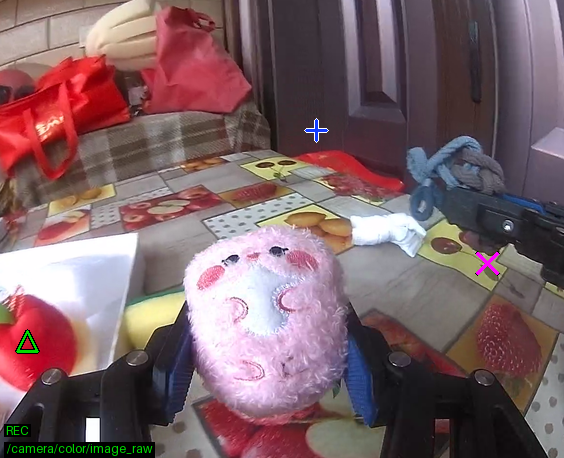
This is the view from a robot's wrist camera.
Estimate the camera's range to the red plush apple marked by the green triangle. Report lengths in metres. 0.112
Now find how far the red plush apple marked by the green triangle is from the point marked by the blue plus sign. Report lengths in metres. 0.932
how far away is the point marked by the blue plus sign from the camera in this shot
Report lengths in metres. 0.926
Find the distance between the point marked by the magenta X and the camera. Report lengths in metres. 0.271
